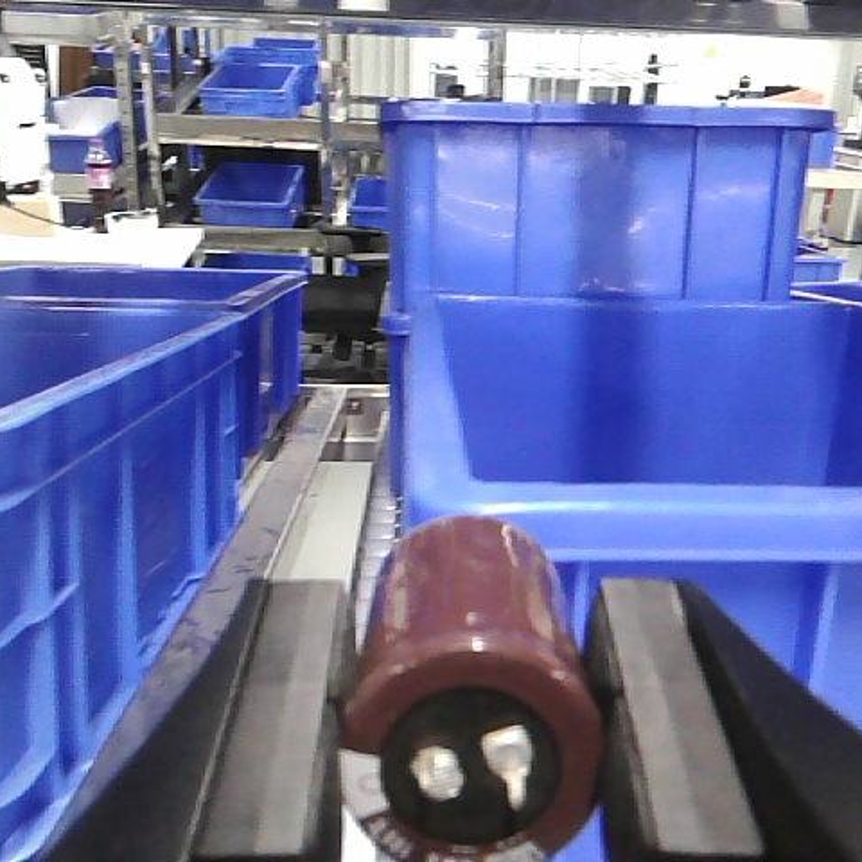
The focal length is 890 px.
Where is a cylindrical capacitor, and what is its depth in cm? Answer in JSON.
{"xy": [469, 620], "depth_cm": 9.6}
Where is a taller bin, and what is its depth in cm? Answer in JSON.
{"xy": [604, 198], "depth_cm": 68.7}
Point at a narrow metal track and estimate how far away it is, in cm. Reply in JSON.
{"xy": [293, 480], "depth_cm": 75.5}
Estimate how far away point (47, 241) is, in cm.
190.4
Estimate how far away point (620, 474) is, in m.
0.701
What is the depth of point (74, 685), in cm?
36.3
